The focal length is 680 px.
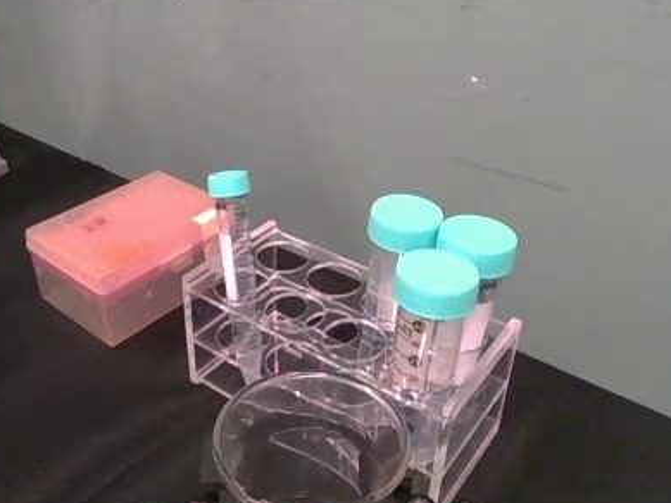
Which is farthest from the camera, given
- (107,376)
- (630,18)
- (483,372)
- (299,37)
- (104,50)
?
(104,50)

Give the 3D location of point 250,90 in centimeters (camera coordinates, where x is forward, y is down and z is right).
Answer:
(84.8, -20.5, -10.8)

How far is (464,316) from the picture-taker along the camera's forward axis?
283 mm

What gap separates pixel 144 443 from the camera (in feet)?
1.182

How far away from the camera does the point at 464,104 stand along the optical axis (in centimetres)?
69.5

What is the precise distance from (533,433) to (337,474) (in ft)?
0.820

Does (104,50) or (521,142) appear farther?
(104,50)

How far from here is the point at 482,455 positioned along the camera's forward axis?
1.207ft

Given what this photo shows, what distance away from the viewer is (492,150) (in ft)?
2.301

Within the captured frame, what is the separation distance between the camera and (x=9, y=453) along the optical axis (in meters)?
0.348

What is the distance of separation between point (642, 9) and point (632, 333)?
313 millimetres

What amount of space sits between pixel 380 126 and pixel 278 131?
5.99 inches

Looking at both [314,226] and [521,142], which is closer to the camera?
[521,142]

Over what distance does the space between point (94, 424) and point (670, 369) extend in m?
0.567

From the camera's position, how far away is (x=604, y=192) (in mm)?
659

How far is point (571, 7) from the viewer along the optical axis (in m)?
0.599

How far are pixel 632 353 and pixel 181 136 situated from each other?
0.632 meters

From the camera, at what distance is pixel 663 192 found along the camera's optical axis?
630mm

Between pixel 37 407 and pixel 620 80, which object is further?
pixel 620 80

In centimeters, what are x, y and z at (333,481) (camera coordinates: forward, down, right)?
(15.8, 5.2, -0.1)

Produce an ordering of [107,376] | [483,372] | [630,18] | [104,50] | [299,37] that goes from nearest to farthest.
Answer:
[483,372]
[107,376]
[630,18]
[299,37]
[104,50]

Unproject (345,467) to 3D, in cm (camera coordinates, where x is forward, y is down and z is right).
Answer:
(15.8, 4.9, 0.2)

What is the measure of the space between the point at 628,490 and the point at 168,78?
77.2 centimetres
